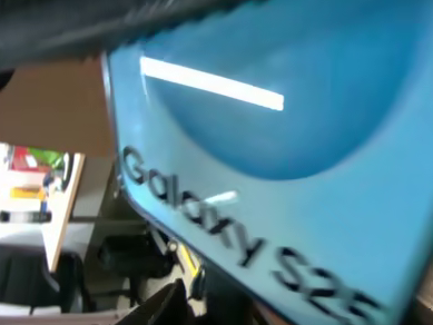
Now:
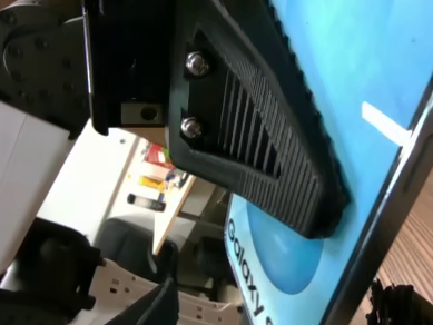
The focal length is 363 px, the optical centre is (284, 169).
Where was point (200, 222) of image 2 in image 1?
[100, 222]
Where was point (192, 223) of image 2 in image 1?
[90, 226]
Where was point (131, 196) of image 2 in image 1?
[4, 214]
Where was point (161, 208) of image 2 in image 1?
[47, 218]
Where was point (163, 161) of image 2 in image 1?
[34, 166]
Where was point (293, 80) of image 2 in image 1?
moved
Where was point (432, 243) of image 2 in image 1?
hidden
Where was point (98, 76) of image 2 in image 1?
moved
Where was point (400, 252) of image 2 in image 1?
hidden
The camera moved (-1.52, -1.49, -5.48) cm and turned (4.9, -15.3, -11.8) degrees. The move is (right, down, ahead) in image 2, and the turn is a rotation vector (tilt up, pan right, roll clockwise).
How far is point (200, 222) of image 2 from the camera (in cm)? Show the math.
In image 1: (100, 222)
Lens distortion: small
Corrected for the turn = (100, 222) rotated by (-4.9, 15.3, 11.8) degrees = (199, 221)
Shift in x = 199 − 200 = -1 px, too small to triangulate
Depth ≈ 266.9 cm
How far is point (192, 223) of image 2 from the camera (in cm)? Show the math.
In image 1: (90, 226)
Lens distortion: small
Corrected for the turn = (90, 226) rotated by (-4.9, 15.3, 11.8) degrees = (190, 223)
Shift in x = 190 − 192 = -2 px, too small to triangulate
Depth ≈ 265.3 cm
